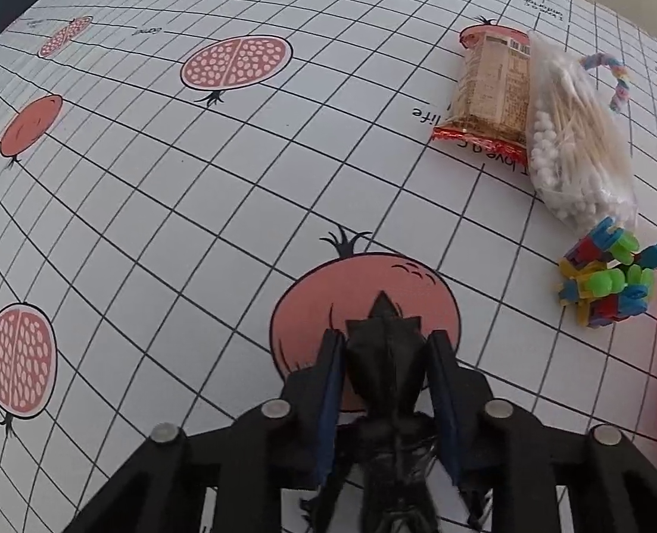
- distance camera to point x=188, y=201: 6.4 inches
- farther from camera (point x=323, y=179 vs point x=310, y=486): point x=323, y=179
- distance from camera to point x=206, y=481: 2.8 inches
